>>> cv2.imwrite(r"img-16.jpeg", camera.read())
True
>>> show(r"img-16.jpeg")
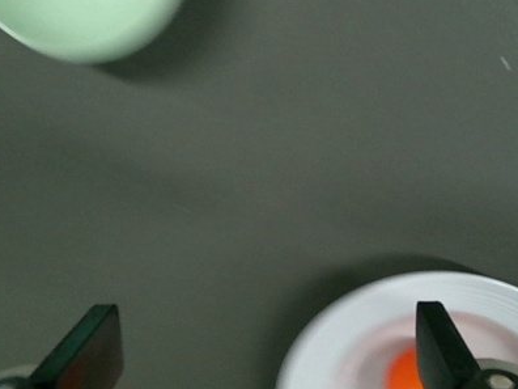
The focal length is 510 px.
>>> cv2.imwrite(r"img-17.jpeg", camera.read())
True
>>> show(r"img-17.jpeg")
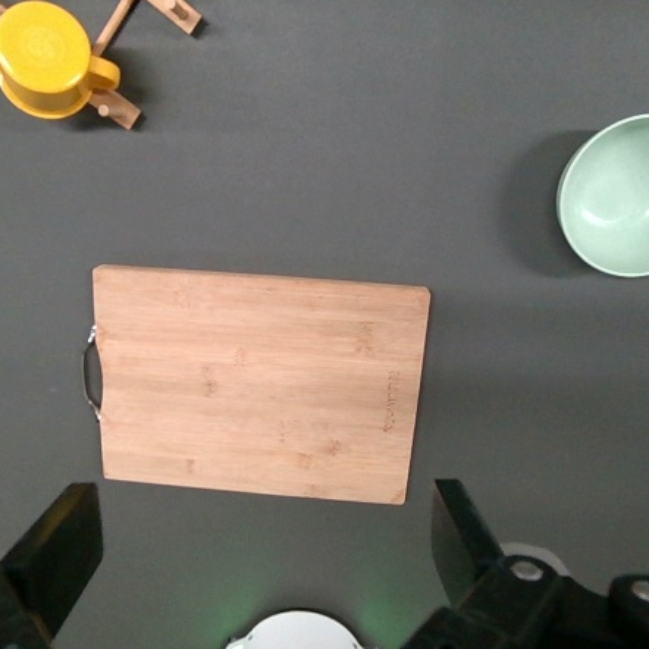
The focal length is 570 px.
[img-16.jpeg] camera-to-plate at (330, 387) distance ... 35.8 centimetres
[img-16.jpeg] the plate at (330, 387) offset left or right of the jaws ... right by 3.0 centimetres
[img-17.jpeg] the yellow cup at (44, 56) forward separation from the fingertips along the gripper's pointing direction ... 27.8 centimetres
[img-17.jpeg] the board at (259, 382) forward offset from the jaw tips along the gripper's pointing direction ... 41.2 centimetres
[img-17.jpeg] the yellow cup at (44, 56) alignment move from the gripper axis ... left by 18.4 centimetres and up by 22.3 centimetres
